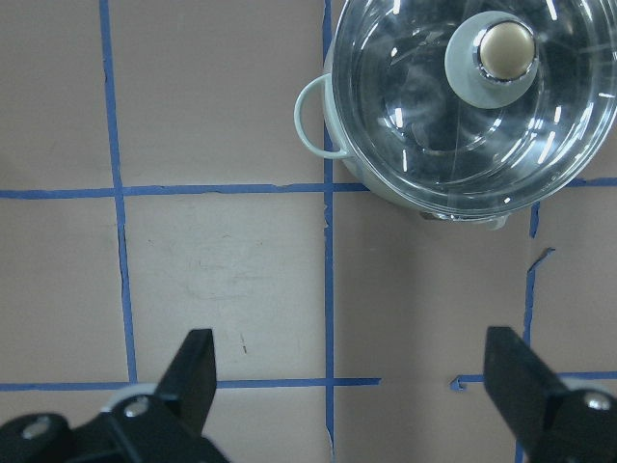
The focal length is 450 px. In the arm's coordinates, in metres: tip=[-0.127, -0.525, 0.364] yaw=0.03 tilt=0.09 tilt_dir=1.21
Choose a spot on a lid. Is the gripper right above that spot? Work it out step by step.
Lid: pixel (476, 103)
Where the gripper would land: (323, 223)
Error right in the image: about 0.112 m
Error up in the image: about 0.108 m
Image right, in the arm's axes = (cos(yaw), sin(yaw)) = (cos(0.03), sin(0.03)) = (1.000, 0.030)
Image up, in the arm's axes = (-sin(yaw), cos(yaw)) = (-0.030, 1.000)
Move = error right * image right + error up * image up = 0.112 * (1.000, 0.030) + 0.108 * (-0.030, 1.000) = (0.109, 0.111) m
Goal = tip + move = (-0.127, -0.525) + (0.109, 0.111) = (-0.018, -0.414) m
Distance to move = sqrt(0.109^2 + 0.111^2) = 0.156 m
Lined up (within 0.02 m)? 0.156 >= 0.02, so no
